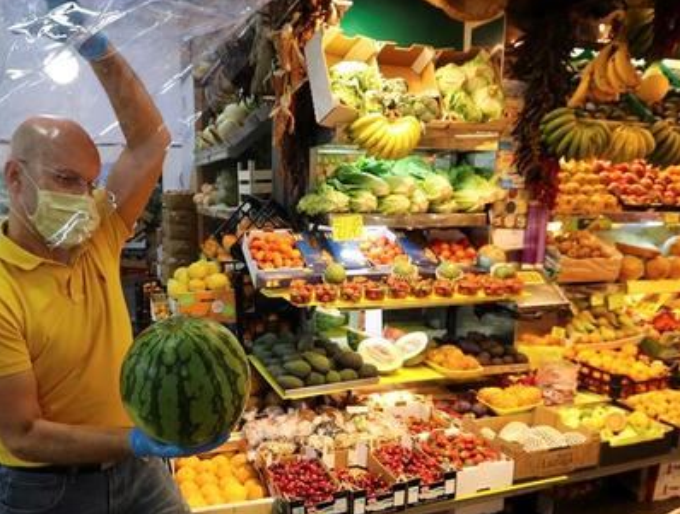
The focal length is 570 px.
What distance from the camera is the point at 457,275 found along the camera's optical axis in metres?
3.54

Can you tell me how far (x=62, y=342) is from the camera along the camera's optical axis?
1.59m

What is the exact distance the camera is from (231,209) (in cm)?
499

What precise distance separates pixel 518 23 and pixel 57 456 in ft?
12.0

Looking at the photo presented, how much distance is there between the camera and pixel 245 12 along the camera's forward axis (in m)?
1.66

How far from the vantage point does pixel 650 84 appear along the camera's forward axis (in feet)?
13.1

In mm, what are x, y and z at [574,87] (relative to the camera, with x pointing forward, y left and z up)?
(3944, -1579, 1126)

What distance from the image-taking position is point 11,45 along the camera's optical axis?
1310mm

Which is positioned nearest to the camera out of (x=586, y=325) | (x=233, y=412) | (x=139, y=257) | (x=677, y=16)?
(x=233, y=412)

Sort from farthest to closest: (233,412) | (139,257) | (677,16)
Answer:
(139,257), (677,16), (233,412)

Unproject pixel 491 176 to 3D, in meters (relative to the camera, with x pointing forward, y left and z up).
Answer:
(3.87, -1.01, 0.53)

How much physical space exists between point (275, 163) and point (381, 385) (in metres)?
1.72

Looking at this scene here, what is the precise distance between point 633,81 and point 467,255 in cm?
144

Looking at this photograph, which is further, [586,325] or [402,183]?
[586,325]

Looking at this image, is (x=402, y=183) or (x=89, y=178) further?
(x=402, y=183)

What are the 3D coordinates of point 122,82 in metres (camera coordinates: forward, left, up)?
(1.59, 0.59, 0.47)

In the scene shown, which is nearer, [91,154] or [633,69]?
[91,154]

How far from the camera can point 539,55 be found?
3.81 metres

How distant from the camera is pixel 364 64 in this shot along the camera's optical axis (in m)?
3.44

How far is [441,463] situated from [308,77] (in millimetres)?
2205

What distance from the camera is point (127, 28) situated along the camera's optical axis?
4.89ft

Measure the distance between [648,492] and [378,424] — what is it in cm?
197

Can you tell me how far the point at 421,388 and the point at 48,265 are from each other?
2.53 m
